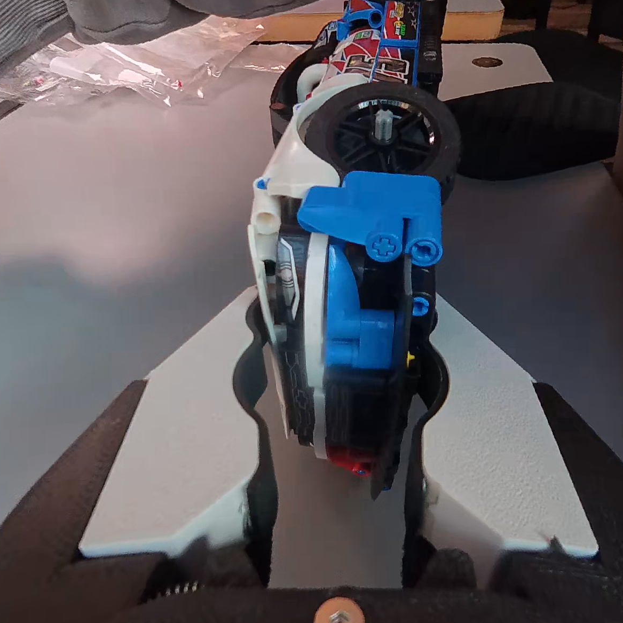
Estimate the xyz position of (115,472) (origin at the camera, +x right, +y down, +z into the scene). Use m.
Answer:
(-0.033, 0.027, 0.074)

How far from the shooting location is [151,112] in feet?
1.56

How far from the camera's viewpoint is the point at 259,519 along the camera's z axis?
0.07 metres

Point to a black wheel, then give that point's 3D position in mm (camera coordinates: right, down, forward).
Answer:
(387, 141), at (21, -44, 113)

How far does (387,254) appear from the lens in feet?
0.29

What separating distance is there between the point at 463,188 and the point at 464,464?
0.974 feet

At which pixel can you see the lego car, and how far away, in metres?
(357,274), 0.098 metres

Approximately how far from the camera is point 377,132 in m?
0.11

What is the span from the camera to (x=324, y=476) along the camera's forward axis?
0.582 feet

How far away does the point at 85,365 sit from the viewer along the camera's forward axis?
234 millimetres

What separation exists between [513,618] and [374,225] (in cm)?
6.8

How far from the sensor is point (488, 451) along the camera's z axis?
7.4 cm

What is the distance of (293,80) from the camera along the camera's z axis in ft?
0.62

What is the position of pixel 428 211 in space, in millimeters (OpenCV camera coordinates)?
(25, -21, 89)
